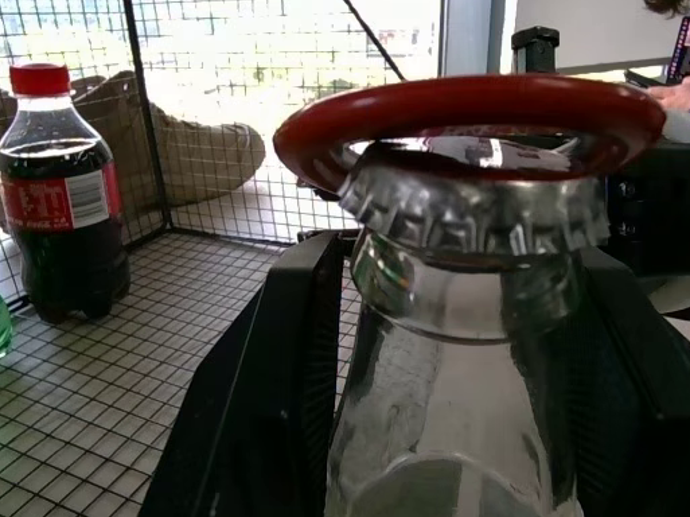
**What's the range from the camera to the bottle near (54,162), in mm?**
293mm

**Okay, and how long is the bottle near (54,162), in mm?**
152mm

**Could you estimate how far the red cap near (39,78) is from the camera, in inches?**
11.4in

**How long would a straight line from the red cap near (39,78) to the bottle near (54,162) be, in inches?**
1.8in

